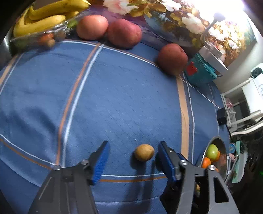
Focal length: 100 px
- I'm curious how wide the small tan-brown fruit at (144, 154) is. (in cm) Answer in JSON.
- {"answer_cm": 2.6}
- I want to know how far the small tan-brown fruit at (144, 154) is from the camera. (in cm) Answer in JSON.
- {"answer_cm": 12.1}
